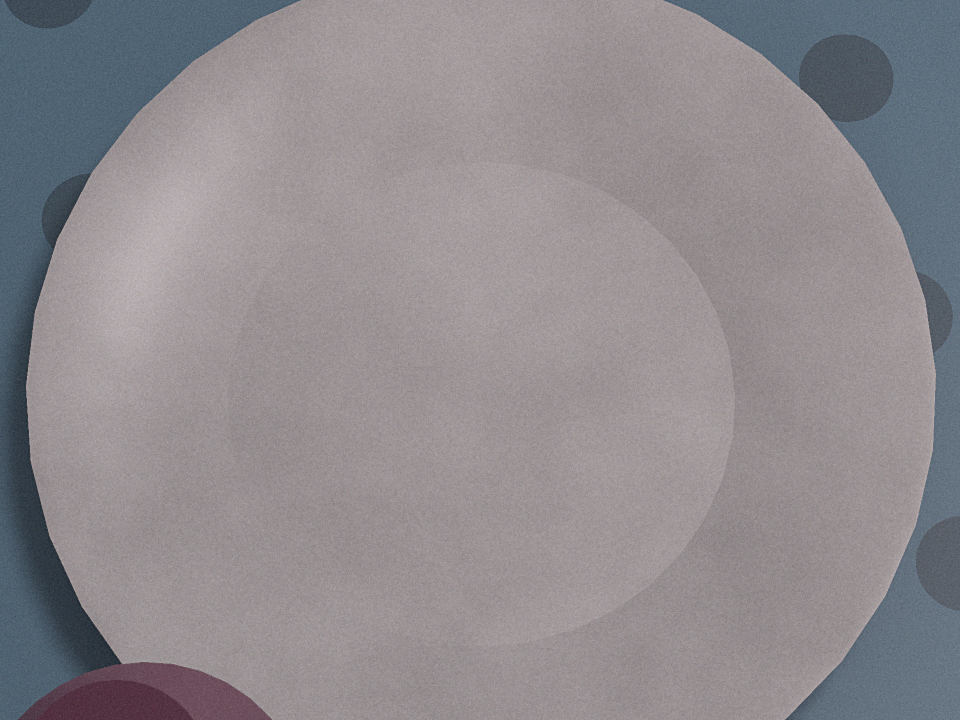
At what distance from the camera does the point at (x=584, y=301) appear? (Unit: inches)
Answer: 29.4
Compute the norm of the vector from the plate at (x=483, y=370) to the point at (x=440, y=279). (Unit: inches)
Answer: 0.8
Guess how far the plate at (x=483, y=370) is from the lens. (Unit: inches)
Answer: 29.2
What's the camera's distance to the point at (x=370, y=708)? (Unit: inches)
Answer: 28.1
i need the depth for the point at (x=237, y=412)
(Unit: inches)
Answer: 29.1
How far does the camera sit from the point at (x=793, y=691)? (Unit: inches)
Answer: 27.9
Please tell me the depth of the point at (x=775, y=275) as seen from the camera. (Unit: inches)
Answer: 29.2
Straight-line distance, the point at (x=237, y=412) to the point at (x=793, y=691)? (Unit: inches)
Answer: 5.0
